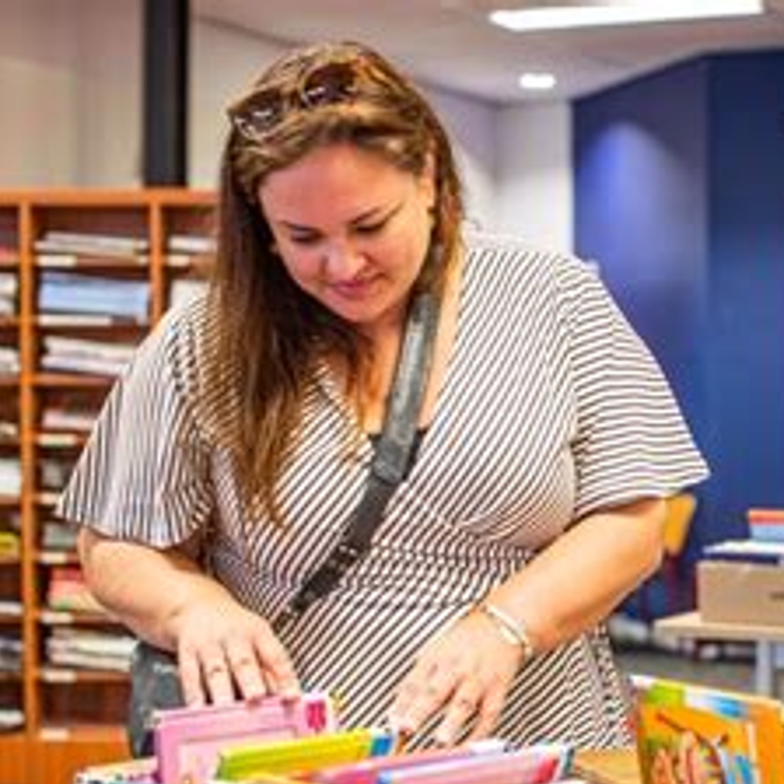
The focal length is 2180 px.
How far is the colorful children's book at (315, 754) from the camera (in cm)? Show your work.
Edge pixels: (215, 770), (395, 742)
True span ≈ 13.3 cm
Span in pixels = sqrt((395 - 215)^2 + (770 - 742)^2) = 182 px
Depth = focal length * true span / span in pixels = 2180 * 13.3 / 182 = 159.3 cm
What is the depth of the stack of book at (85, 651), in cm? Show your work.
Edge pixels: (45, 645), (134, 654)
True span ≈ 30.2 cm
Span in pixels = sqrt((134 - 45)^2 + (654 - 645)^2) = 89 px
Depth = focal length * true span / span in pixels = 2180 * 30.2 / 89 = 739.7 cm
